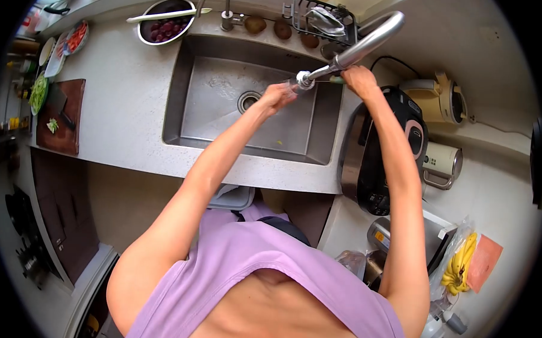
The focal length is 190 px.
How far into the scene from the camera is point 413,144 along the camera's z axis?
0.386 m

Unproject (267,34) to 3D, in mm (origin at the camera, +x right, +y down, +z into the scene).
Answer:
(-7, -419, 460)

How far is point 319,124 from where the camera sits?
0.799 meters

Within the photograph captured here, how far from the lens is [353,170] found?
0.470 m

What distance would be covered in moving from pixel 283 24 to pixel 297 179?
0.491 metres

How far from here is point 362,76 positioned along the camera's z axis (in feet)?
1.195

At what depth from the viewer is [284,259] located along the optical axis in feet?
0.832

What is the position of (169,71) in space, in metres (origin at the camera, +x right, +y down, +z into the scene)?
(-0.293, -0.280, 0.419)

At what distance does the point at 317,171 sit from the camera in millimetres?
604

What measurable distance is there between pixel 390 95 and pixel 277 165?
0.402 m

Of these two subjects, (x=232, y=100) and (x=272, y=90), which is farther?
(x=232, y=100)

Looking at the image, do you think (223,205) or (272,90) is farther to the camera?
(223,205)

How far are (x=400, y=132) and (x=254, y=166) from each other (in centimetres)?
40.5

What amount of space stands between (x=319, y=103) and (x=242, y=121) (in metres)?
0.513

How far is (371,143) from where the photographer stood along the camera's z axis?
1.387 feet

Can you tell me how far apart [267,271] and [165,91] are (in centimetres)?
52.9

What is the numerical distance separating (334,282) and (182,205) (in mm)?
250

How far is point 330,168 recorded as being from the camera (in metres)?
0.613

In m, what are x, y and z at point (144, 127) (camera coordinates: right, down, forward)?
(-0.375, -0.120, 0.442)

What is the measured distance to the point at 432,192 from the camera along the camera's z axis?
656 mm
